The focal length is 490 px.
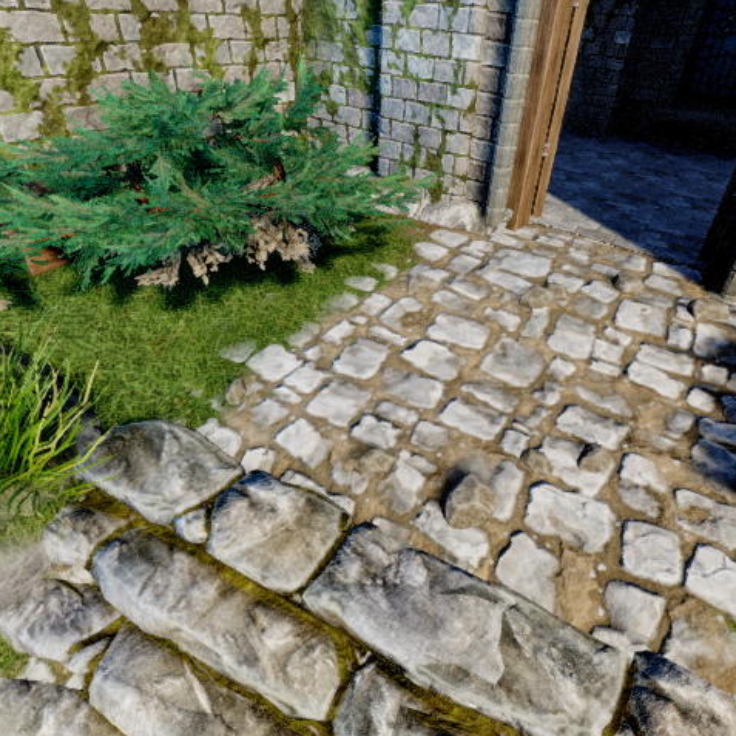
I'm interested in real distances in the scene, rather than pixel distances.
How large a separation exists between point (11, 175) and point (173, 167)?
1187 millimetres

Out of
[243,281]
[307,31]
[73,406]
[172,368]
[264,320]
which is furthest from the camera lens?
[307,31]

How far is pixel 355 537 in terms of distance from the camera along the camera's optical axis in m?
2.45

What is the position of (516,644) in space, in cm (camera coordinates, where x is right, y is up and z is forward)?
(63, -115, 204)

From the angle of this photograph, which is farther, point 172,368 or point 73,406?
point 172,368

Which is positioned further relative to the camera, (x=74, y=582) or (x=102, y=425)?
(x=102, y=425)

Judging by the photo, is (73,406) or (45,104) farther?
(45,104)

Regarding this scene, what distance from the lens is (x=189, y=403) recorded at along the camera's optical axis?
10.7ft

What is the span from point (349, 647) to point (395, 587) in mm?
343

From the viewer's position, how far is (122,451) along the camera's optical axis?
2941mm

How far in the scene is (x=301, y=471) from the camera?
109 inches

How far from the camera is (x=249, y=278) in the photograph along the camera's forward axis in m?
4.06

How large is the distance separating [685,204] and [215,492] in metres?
5.83

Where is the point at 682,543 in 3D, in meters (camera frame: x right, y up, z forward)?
(1.49, -0.83, 2.21)

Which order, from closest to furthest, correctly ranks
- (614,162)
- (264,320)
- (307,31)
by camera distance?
(264,320), (307,31), (614,162)

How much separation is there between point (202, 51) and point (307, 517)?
407 cm

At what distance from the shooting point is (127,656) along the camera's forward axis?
2466 mm

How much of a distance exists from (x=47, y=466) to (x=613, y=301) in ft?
12.5

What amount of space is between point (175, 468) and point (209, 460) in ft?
0.57

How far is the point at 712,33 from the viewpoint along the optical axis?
23.6 feet

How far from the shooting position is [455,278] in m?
3.97

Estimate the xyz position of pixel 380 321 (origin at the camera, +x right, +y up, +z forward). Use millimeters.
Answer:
(106, 343, 3635)

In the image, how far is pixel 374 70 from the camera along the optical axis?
15.6 feet
